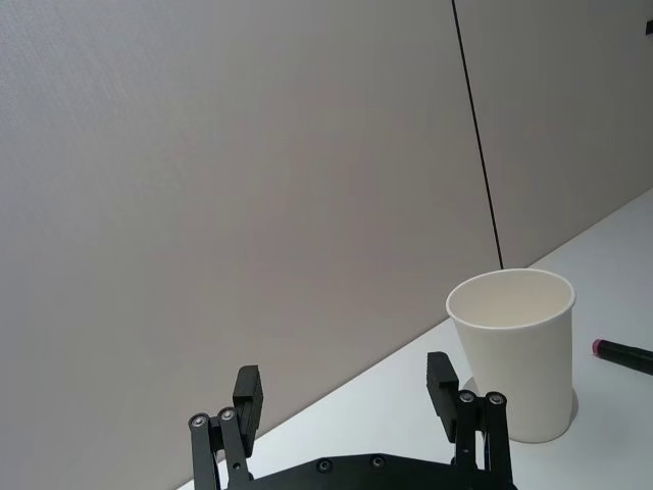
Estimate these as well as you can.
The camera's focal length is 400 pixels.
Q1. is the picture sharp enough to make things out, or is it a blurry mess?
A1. it's clear enough to make things out easily.

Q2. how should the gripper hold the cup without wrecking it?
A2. grip it gently around the sides, since squeezing too hard could crush it.

Q3. I'd like the distance from the camera to the spot at pixel (343, 395). Use centimetres. Digits only.
A3. 41.7

Q4. From where this photo was taken, how far away is the spot at pixel (435, 126) in centimetres? Digits only.
A4. 44.7

Q5. The white paper cup at pixel (515, 352) to the spot at pixel (218, 224), how far in centimetres? Digits only.
A5. 25.2

Q6. Along the viewing direction, how far away is the white paper cup at pixel (515, 352) in centimetres? Digits only.
A6. 27.0

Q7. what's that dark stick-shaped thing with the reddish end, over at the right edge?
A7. it looks like a marker or pen, partly cut off by the edge of the photo.

